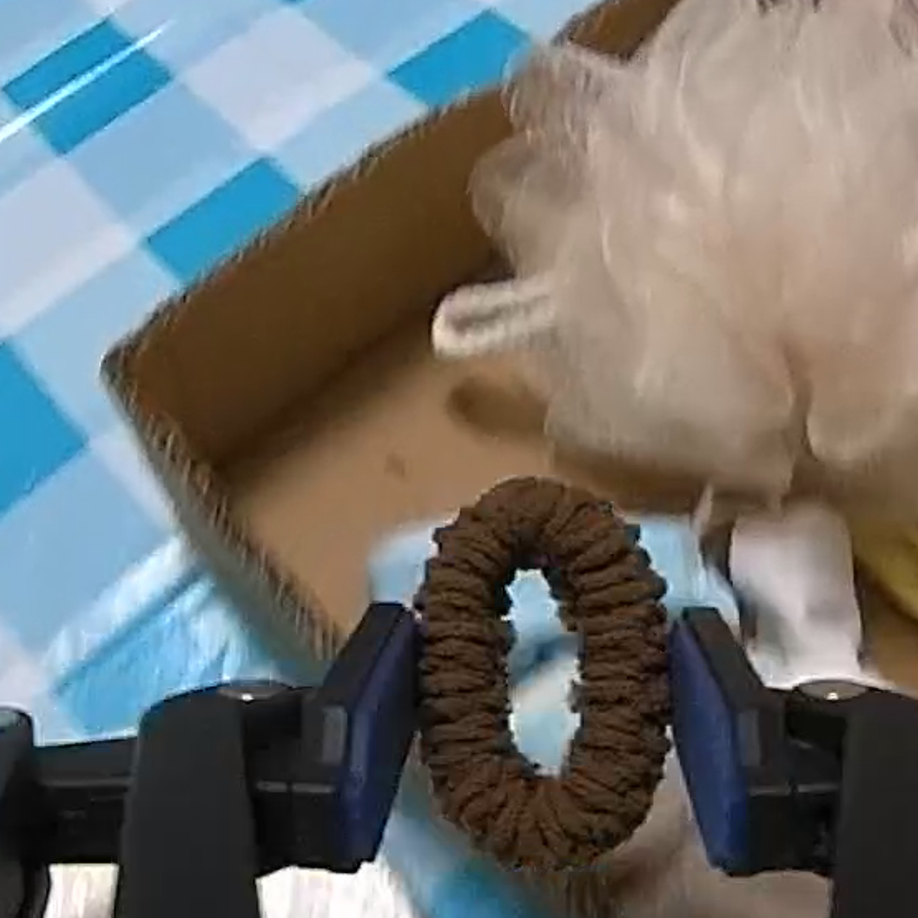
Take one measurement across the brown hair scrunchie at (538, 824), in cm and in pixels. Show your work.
Actual span ~ 5.1 cm
Edges: (536, 478), (551, 869)
Apparent span = sqrt((551 - 536)**2 + (869 - 478)**2) = 391 px
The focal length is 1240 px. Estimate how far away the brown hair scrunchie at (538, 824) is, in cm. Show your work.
Distance = focal length * actual span / apparent span = 1240 * 5.1 / 391 = 16.2 cm
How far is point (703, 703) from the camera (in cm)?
13.1
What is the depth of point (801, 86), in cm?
26.7
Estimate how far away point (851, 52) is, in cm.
27.0
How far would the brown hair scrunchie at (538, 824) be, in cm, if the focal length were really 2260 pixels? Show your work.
Distance = focal length * actual span / apparent span = 2260 * 5.1 / 391 = 29.5 cm
